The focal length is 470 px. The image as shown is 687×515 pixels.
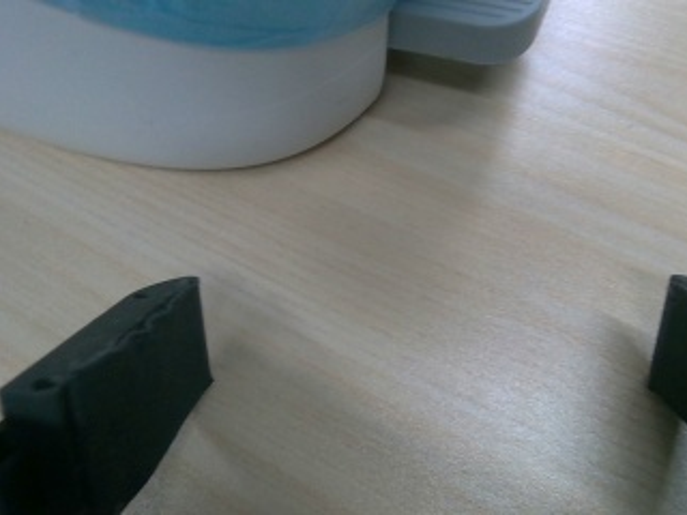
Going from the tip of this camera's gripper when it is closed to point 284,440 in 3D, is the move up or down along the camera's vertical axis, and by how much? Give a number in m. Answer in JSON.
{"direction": "down", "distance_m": 0.029}

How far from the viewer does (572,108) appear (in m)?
0.13

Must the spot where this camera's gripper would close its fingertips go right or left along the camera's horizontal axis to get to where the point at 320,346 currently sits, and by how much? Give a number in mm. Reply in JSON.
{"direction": "left", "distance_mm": 23}

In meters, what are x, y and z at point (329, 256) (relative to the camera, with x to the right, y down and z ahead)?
(-0.003, 0.000, 0.113)

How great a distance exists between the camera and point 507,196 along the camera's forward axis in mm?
118

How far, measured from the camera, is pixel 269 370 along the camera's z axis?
10.2 centimetres

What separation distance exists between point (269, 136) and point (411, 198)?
1.52 inches

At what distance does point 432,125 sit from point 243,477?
0.325 ft

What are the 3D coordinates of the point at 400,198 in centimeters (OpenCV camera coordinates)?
(1.5, -1.5, 11.9)

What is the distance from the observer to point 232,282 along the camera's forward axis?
4.41 inches

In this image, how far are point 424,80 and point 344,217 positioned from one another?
2.08 inches

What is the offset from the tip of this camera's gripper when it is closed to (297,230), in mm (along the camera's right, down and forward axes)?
(-30, -15, 6)

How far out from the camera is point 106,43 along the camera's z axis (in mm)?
97

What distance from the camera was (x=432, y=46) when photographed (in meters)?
0.12

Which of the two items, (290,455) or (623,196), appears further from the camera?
(623,196)

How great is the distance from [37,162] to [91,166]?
1.5cm

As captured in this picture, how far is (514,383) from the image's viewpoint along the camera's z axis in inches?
3.80

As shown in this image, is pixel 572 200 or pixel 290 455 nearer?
pixel 290 455

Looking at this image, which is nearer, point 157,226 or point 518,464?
point 518,464

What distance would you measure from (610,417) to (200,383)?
0.08 meters

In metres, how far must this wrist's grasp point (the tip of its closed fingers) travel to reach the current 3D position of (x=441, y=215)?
0.02

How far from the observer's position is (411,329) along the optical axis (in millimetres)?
104

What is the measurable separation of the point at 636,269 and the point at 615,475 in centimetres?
4.8

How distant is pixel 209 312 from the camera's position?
0.11m

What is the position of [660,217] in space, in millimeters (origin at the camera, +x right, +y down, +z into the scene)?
(81, -10, 112)
